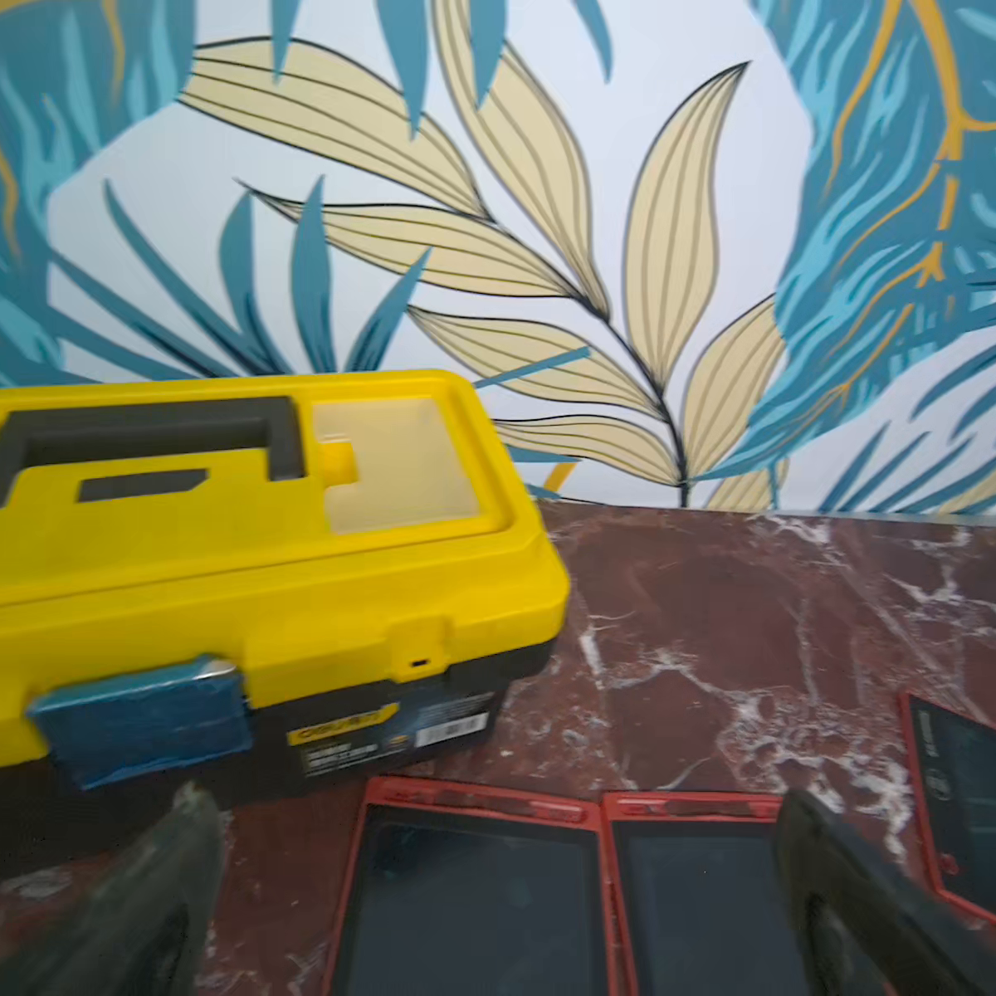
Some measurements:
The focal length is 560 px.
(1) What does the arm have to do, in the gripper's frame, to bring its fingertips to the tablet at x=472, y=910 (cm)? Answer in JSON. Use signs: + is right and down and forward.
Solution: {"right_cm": -1.2, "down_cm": 22.9, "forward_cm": 10.8}
